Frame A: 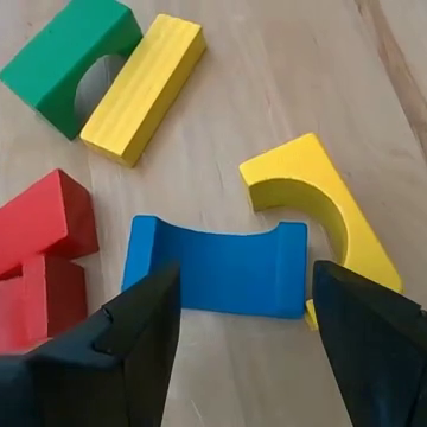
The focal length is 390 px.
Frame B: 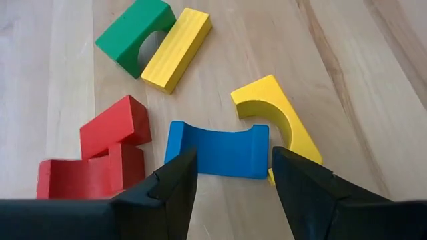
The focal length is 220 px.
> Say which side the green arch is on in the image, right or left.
left
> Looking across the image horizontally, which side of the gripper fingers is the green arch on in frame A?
left
